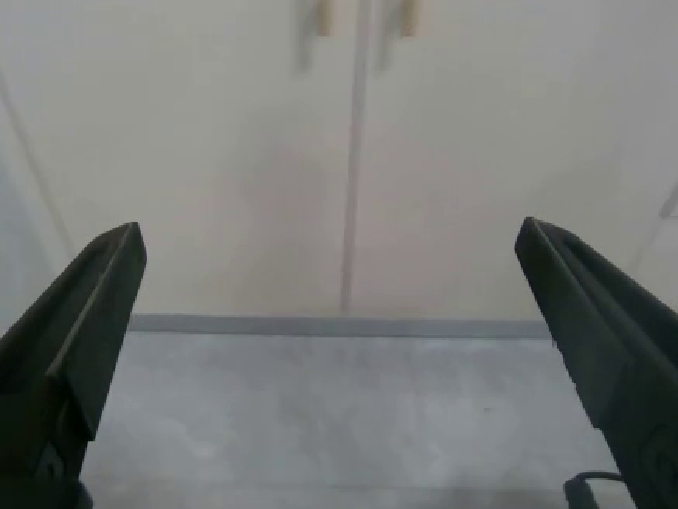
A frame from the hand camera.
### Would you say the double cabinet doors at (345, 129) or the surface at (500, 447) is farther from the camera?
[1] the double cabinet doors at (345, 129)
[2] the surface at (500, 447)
[2]

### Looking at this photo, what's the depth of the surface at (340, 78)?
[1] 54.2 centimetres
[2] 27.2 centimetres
[1]

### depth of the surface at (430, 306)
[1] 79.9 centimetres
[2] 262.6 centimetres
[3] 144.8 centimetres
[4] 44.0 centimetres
[1]

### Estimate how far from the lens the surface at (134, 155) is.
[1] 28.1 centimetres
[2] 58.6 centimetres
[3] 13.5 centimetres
[2]

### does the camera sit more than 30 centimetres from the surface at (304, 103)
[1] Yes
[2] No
[1]

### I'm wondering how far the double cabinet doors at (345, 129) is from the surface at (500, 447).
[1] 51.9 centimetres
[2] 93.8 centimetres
[1]

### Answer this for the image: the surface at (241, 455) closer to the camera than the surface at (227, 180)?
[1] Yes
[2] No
[2]

